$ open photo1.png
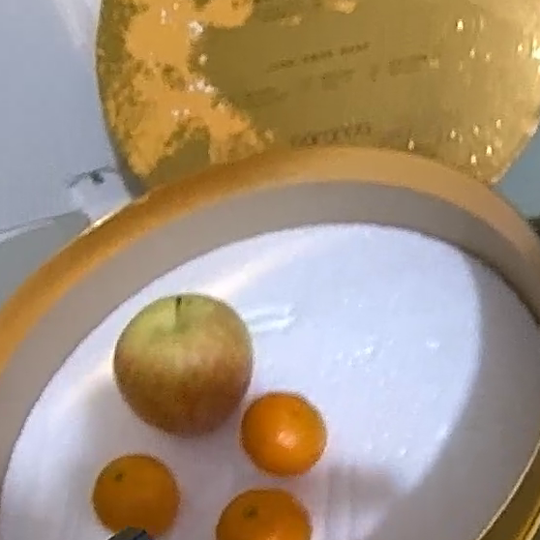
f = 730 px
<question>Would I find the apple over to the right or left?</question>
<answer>Left</answer>
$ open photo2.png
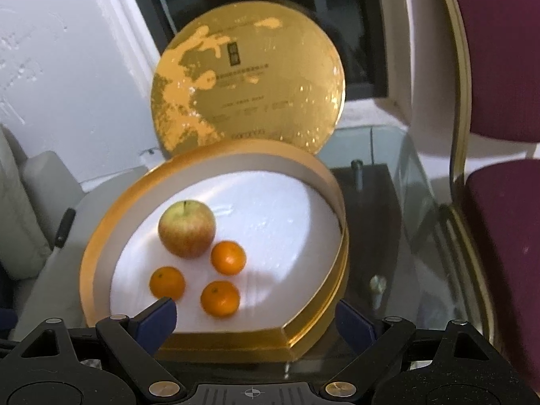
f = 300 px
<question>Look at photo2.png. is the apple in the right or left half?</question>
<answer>Left</answer>
